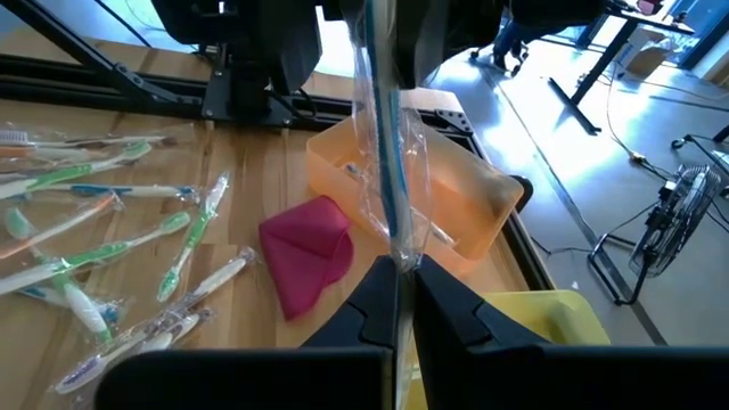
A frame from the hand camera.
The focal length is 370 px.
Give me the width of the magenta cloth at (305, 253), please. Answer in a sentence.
The magenta cloth at (305, 253) has a width of 9.8 centimetres.
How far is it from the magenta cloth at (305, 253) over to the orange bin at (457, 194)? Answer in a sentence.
The distance of the magenta cloth at (305, 253) from the orange bin at (457, 194) is about 26.1 centimetres.
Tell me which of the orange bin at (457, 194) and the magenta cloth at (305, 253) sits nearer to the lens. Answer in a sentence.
Of the two, the orange bin at (457, 194) and the magenta cloth at (305, 253), the one nearest the camera is the magenta cloth.
